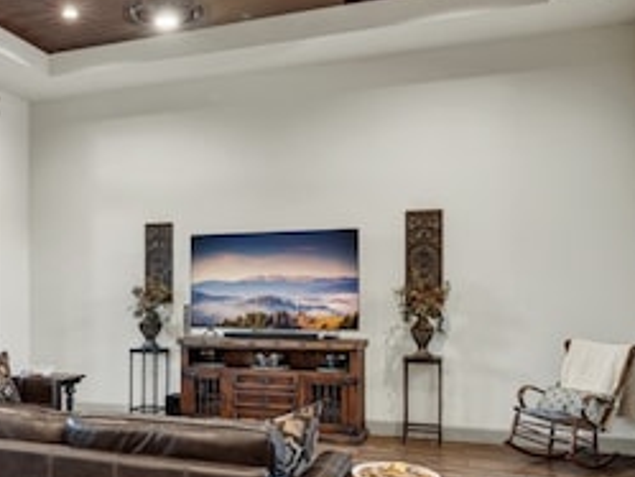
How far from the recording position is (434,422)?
20.9ft

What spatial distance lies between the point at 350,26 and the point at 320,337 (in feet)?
8.54

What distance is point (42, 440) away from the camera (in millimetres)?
2411

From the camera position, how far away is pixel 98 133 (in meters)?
7.22

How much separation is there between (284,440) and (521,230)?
439cm

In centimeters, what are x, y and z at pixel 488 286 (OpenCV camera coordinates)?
(134, 43, 639)

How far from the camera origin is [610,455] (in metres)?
5.82

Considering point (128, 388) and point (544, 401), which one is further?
point (128, 388)

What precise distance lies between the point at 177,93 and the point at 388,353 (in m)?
3.22

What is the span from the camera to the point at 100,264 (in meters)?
7.11

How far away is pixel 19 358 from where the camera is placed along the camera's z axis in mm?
6993

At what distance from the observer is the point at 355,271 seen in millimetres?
6535

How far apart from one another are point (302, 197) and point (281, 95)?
0.98m

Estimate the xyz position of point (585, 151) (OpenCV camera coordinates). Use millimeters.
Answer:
(2024, -663, 6340)

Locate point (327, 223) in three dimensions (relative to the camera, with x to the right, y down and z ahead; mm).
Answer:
(29, -126, 6660)

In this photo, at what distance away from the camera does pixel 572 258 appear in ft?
20.7

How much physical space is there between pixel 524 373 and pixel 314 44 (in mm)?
3225

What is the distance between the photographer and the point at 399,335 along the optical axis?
255 inches

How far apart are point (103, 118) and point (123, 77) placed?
598mm
